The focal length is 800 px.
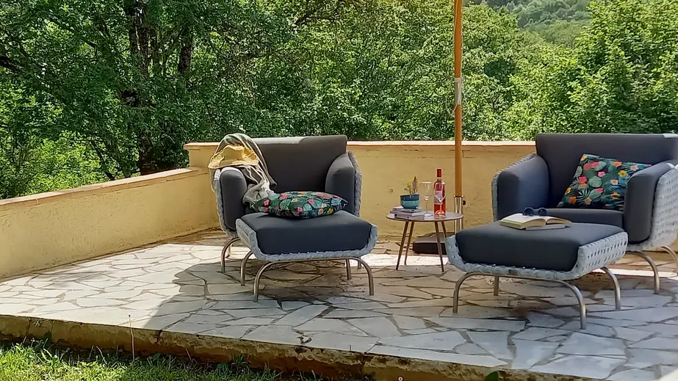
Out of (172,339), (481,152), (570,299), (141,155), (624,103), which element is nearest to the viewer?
(172,339)

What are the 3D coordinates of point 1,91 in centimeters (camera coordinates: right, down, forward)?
(-511, -150, 1159)

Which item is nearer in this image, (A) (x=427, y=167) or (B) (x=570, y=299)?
(B) (x=570, y=299)

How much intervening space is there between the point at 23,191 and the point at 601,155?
10.3 meters

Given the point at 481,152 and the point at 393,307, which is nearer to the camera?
the point at 393,307

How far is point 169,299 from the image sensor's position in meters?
4.94

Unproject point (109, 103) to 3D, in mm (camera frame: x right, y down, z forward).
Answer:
(-3194, -1204, 10835)

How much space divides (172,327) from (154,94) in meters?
7.38

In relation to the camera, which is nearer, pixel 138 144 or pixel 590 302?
pixel 590 302

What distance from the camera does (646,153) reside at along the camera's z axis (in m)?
5.51

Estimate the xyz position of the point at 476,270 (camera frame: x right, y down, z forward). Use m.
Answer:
(0.71, 0.42, 4.42)

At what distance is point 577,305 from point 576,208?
2.88ft

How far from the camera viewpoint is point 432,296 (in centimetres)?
500

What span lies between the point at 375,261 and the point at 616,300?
1.89 metres

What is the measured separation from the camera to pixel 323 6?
13241mm

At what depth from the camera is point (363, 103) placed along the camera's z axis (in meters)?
12.9

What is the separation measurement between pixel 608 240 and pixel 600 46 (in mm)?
12006

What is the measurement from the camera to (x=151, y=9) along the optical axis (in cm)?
1062

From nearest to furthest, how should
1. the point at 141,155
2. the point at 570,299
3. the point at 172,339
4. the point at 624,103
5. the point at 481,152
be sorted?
the point at 172,339 < the point at 570,299 < the point at 481,152 < the point at 141,155 < the point at 624,103

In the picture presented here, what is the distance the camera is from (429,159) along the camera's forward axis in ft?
22.2

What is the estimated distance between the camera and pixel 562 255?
4.26 meters

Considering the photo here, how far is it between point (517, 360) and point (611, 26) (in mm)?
13062

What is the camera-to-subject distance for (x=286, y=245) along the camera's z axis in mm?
4819
